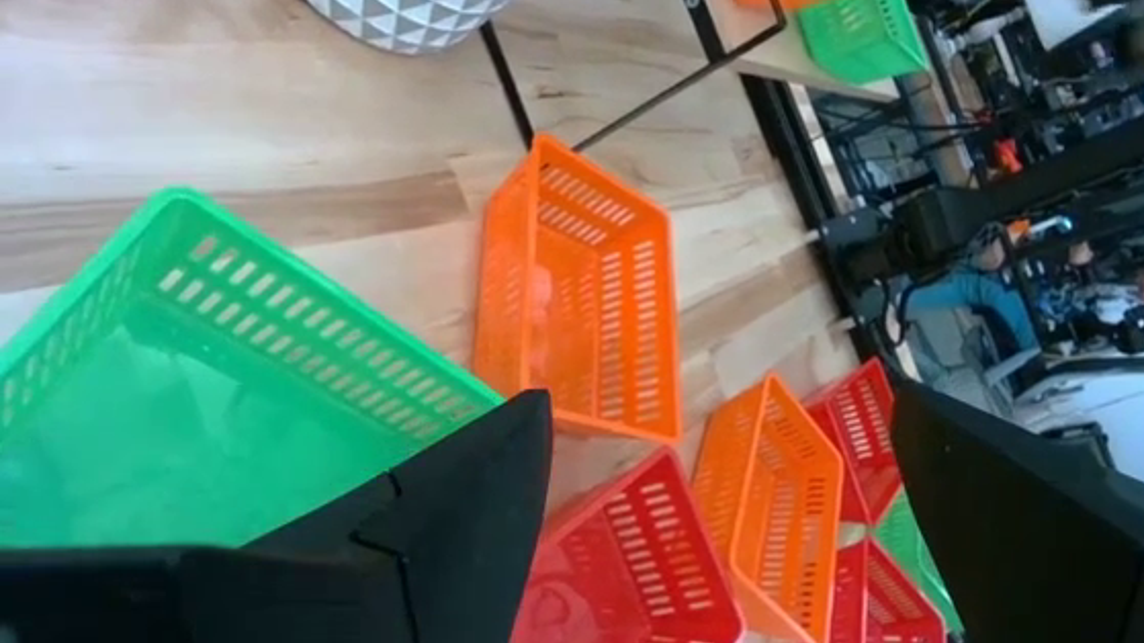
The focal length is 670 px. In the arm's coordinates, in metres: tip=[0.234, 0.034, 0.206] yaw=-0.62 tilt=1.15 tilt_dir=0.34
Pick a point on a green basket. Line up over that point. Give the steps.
Green basket: at (220, 394)
Going straight down, the gripper lands at: (192, 543)
Error right in the picture ≈ -0.007 m (as if seen from straight overhead; perspective puts the point's pixel right of the landing spot)
Error up in the picture ≈ 0.053 m
Picture right, in the arm's axes = (cos(yaw), sin(yaw)) = (cos(-0.62), sin(-0.62)) = (0.814, -0.581)
Picture up, in the arm's axes = (-sin(yaw), cos(yaw)) = (0.581, 0.814)
Move = error right * picture right + error up * picture up = -0.007 * (0.814, -0.581) + 0.053 * (0.581, 0.814) = (0.025, 0.047) m
Goal = tip + move = (0.234, 0.034) + (0.025, 0.047) = (0.259, 0.081) m
Distance to move = sqrt(0.025^2 + 0.047^2) = 0.053 m
Already lined up (within 0.02 m)? 0.053 >= 0.02, so no
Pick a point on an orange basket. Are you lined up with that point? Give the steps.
Orange basket: at (576, 295)
Going straight down, the gripper lands at: (192, 543)
Error right in the picture ≈ 0.170 m
Error up in the picture ≈ 0.172 m
Picture right, in the arm's axes = (cos(yaw), sin(yaw)) = (cos(-0.62), sin(-0.62)) = (0.814, -0.581)
Picture up, in the arm's axes = (-sin(yaw), cos(yaw)) = (0.581, 0.814)
Move = error right * picture right + error up * picture up = 0.170 * (0.814, -0.581) + 0.172 * (0.581, 0.814) = (0.238, 0.041) m
Goal = tip + move = (0.234, 0.034) + (0.238, 0.041) = (0.472, 0.075) m
Distance to move = sqrt(0.238^2 + 0.041^2) = 0.242 m
Lined up (within 0.02 m)? 0.242 >= 0.02, so no
